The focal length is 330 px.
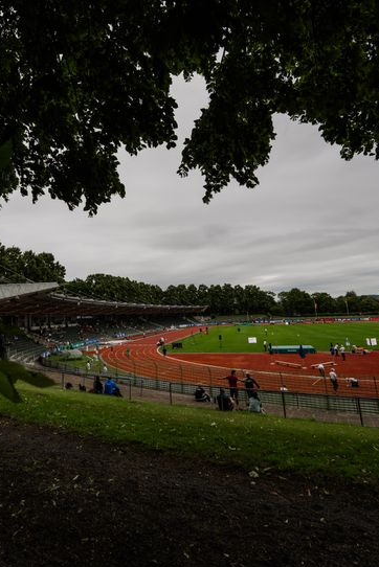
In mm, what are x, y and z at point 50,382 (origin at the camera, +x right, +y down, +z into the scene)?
(-434, 308, 1050)

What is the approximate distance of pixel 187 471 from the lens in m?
5.81

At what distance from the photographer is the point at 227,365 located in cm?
3702

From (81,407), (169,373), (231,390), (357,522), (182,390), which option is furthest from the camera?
(169,373)

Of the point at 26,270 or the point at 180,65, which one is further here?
the point at 26,270

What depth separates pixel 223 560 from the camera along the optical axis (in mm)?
3576

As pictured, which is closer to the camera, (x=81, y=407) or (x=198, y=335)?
(x=81, y=407)

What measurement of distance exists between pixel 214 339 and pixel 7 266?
4470 centimetres

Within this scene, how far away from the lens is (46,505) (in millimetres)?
4567

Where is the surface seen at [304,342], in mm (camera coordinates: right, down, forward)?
(17531, 9029, 51763)

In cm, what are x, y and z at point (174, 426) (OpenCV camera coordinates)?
(-38, 350, 833)

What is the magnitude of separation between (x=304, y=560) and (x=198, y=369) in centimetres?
3155

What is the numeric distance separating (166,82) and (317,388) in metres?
24.4

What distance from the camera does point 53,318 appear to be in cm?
7874

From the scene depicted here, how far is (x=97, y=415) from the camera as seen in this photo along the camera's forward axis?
9288 millimetres

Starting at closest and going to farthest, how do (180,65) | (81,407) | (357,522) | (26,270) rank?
(357,522)
(180,65)
(81,407)
(26,270)

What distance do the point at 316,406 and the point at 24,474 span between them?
47.8 feet

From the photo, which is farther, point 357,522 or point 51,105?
point 51,105

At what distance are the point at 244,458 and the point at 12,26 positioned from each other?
890 cm

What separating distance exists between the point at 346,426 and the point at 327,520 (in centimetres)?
817

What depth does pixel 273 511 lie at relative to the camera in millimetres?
4556

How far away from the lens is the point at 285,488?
5240 mm

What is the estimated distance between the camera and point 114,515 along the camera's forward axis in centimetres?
434
